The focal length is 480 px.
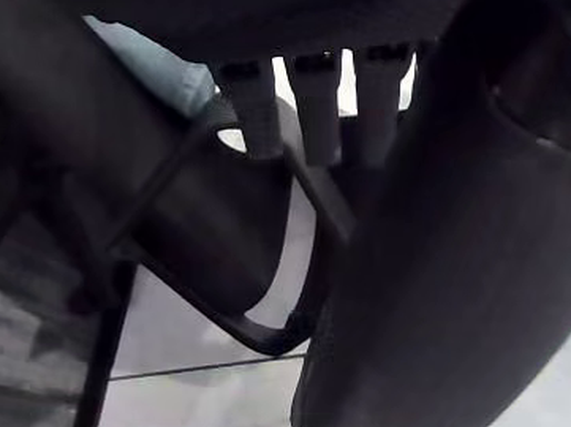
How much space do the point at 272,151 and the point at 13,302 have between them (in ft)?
3.136

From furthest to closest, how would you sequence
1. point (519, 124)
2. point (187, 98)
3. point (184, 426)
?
point (184, 426)
point (187, 98)
point (519, 124)

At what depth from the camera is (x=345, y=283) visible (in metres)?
0.065

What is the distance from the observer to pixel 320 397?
7.4cm

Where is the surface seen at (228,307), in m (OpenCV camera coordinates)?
(-0.073, 0.125, 0.656)

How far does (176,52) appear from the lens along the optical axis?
7.9 centimetres

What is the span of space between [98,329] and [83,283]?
10.2cm

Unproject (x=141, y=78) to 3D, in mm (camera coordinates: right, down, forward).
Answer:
(-142, -136, 508)

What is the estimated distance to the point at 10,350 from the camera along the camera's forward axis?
938 millimetres

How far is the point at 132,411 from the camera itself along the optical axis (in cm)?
95.4

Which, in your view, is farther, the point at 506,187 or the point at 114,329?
the point at 114,329

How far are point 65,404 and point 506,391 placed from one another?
108.3 cm

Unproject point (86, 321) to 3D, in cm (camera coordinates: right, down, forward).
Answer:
(-40.0, 22.2, 106.0)

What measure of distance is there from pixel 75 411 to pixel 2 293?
26.5 centimetres

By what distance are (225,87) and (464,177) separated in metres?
0.088

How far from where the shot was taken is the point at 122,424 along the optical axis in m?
0.952

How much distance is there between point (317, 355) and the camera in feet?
0.245

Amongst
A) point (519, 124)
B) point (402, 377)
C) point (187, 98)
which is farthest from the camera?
point (187, 98)

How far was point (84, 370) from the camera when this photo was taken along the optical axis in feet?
3.399

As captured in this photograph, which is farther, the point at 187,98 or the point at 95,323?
the point at 95,323

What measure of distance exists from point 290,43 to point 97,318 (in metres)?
1.106

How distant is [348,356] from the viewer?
0.066 metres

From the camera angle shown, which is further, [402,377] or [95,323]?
[95,323]
